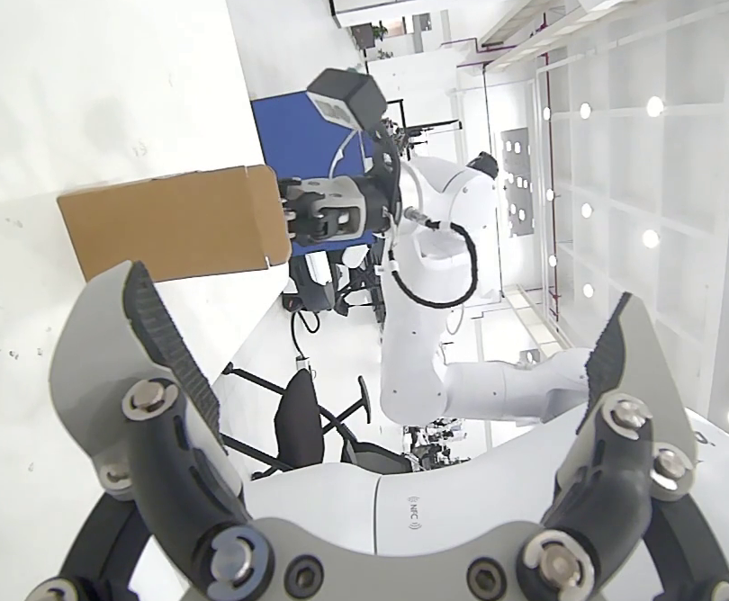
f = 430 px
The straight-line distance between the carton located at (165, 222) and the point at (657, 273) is 6.87 meters.
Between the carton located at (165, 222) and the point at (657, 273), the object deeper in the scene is the point at (657, 273).
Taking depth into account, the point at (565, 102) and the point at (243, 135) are 7.44 meters apart.
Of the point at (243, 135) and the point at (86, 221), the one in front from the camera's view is the point at (86, 221).
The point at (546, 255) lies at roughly 6.96 meters from the camera.
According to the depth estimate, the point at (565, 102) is 6.63 meters from the camera.
